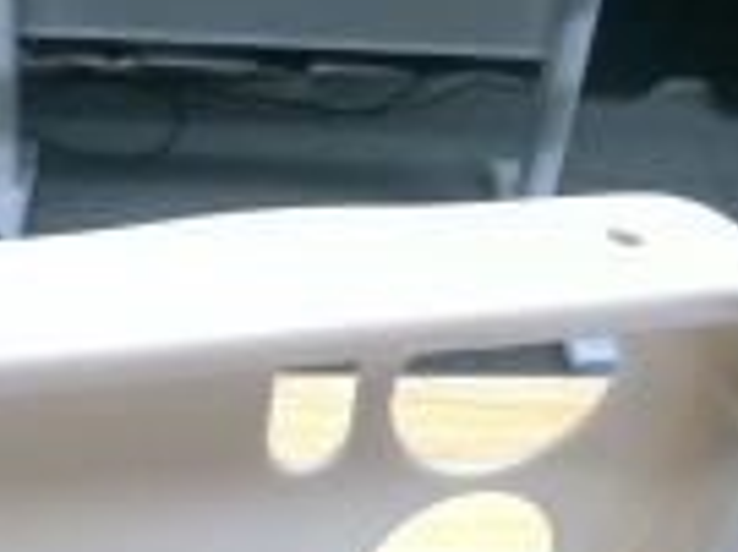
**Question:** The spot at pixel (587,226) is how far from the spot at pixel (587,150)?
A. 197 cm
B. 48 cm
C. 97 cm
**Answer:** A

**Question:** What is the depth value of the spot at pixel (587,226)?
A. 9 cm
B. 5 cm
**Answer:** A

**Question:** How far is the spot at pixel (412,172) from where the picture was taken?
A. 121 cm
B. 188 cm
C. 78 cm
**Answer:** B

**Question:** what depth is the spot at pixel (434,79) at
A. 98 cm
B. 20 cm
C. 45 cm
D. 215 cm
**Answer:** D

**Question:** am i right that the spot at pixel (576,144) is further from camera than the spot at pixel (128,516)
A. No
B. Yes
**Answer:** B

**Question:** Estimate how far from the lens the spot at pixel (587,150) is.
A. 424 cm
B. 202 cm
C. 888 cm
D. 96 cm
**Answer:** B

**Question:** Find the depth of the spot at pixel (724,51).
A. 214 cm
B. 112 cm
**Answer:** A

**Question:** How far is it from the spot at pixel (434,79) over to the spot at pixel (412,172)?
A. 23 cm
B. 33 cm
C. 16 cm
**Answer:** B

